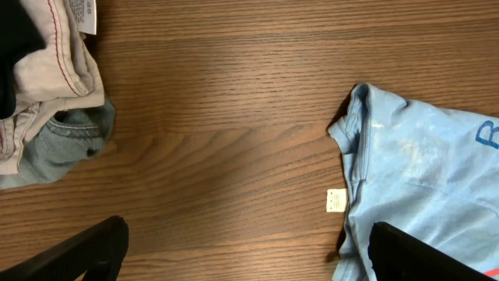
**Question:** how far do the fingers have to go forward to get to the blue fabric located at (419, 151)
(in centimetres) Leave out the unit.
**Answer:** 17.2

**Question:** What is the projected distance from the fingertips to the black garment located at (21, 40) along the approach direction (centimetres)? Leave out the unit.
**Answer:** 8.4

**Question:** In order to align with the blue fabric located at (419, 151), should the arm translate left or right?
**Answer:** right

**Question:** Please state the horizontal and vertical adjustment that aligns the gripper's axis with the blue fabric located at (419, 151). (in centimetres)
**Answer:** right by 18.6, down by 5.9

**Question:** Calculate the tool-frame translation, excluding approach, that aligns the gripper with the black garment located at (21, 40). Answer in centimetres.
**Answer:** left by 13.1, up by 6.1

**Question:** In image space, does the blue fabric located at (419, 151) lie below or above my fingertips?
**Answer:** above

